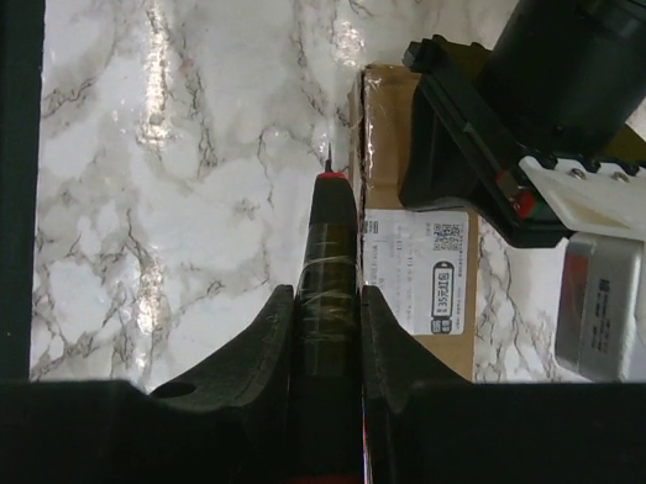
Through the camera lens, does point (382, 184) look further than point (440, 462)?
Yes

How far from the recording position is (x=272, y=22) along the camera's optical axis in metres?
0.338

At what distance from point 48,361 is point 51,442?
1.220 feet

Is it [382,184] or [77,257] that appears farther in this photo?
[77,257]

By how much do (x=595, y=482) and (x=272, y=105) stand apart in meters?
0.339

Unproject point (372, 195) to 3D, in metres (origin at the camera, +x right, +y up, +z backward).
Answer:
(0.029, 0.027, -0.284)

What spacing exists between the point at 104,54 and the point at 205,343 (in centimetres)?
21.2

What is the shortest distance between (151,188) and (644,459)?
0.348 m

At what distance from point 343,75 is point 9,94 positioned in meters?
0.227

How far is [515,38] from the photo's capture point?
16.5 cm

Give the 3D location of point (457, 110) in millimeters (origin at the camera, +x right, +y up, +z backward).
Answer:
(53, 52, -186)

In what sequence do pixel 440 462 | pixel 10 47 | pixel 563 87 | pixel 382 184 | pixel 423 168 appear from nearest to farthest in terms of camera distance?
pixel 440 462
pixel 563 87
pixel 423 168
pixel 382 184
pixel 10 47

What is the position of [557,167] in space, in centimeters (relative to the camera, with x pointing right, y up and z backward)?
(7.6, 2.4, -15.2)

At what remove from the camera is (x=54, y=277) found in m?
0.347

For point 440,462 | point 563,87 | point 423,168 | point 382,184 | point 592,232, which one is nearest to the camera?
point 440,462

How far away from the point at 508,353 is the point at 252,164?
24.5 centimetres

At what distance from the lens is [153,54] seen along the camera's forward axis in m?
0.336

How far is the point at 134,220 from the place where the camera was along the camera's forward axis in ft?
1.137

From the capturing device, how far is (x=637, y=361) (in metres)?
0.120

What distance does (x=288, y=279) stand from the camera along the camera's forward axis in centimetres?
35.9

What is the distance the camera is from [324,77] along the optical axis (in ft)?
1.131

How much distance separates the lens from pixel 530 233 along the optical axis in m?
0.164

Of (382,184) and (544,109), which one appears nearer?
(544,109)
